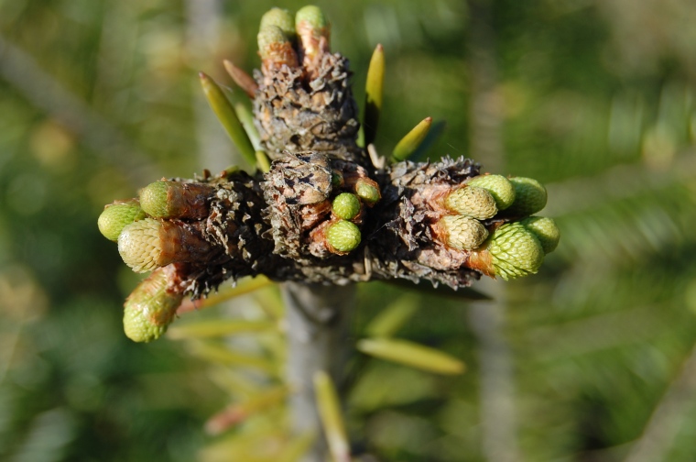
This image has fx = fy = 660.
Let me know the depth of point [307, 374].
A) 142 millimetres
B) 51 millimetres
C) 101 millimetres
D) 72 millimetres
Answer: C
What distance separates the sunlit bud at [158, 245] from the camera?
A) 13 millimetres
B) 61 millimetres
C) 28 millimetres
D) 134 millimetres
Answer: B
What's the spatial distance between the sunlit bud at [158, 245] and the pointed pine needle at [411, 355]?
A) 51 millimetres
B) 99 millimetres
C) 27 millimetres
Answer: A
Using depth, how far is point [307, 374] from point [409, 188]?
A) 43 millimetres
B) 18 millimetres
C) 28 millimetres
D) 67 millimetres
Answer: A
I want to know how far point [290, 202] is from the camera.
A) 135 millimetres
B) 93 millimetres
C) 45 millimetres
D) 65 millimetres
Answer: D
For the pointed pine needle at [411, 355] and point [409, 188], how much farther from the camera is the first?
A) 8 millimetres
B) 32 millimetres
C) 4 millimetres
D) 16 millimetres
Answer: B
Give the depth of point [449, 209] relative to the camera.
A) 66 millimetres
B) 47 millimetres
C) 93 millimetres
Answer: A
